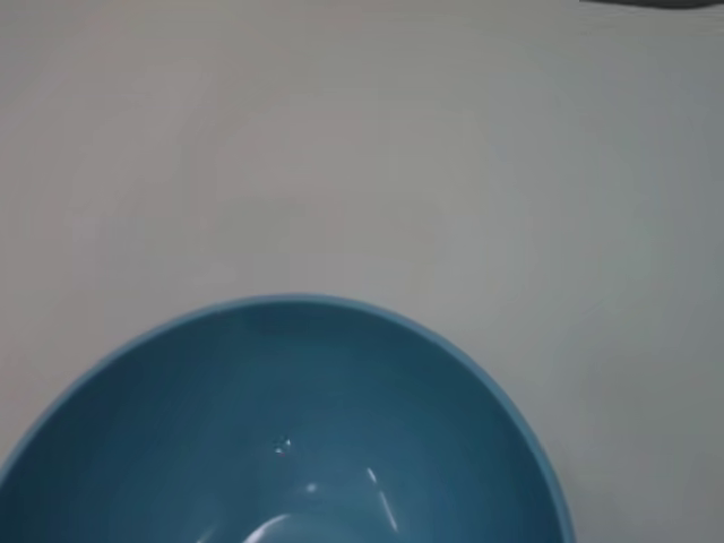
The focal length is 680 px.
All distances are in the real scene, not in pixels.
| the spot at pixel (192,252) distance from the spot at pixel (229,94) | 11.8cm |
| estimated 3D distance, the spot at pixel (290,482) to the spot at pixel (598,510) | 10.8cm |
| the spot at pixel (192,252) camera depth | 32.2cm |
| the spot at pixel (229,94)/the spot at pixel (598,510) farther from lens | the spot at pixel (229,94) |
